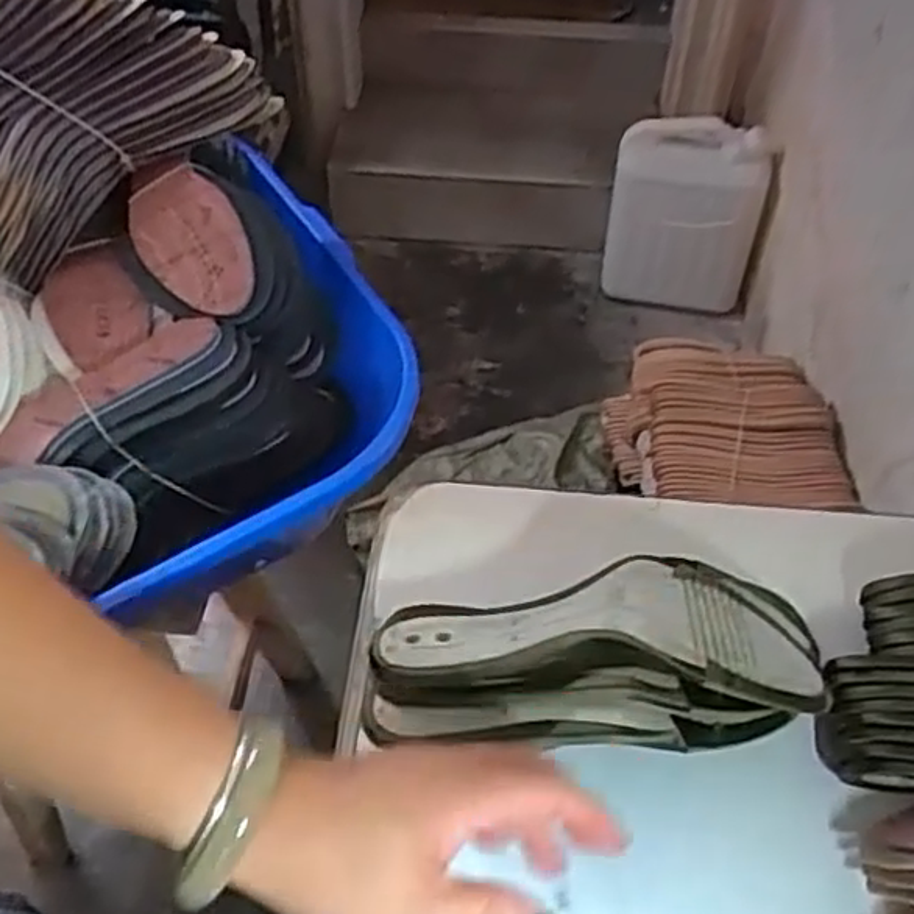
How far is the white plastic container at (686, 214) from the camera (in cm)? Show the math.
Opposite edges: (705, 116), (676, 309)
Actual size ≈ 36.1 cm
Size in the image = √((705 − 676)² + (309 − 116)²) = 195 px
Focal length ≈ 980 px
Distance from the camera = focal length × actual size ÷ size in the image = 980 × 36.1 ÷ 195 = 181.4 cm
